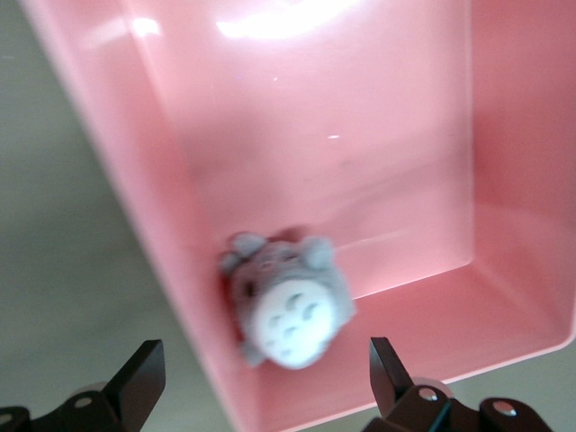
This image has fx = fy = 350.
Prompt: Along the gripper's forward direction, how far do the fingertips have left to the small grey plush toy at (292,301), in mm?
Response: 64 mm

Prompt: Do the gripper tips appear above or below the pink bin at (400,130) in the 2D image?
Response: below

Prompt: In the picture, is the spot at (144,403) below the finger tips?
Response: yes

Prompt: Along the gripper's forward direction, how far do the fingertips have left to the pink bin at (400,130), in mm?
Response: 112 mm

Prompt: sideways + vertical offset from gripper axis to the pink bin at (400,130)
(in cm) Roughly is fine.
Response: 10 cm right, 11 cm up

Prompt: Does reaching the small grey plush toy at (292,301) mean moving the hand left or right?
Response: right

